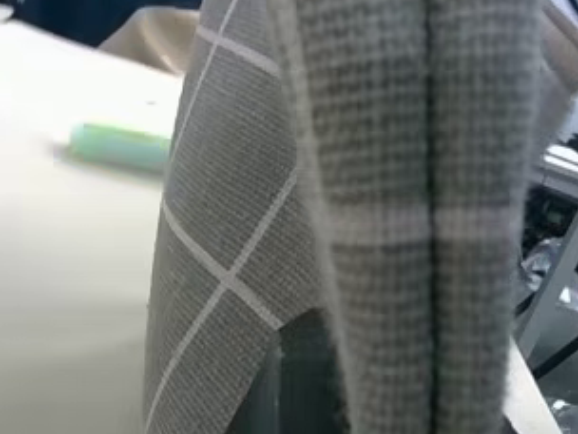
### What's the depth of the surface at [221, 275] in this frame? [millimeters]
Roughly 112 millimeters.

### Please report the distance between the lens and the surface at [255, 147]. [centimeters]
11.6 centimeters or so.

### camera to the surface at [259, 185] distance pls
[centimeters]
I'd estimate 11.2 centimeters.

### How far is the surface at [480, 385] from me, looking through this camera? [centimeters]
I'd estimate 5.7 centimeters.

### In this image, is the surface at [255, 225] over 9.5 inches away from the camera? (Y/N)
N

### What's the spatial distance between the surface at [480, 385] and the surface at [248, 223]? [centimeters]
It comes to 5.9 centimeters.

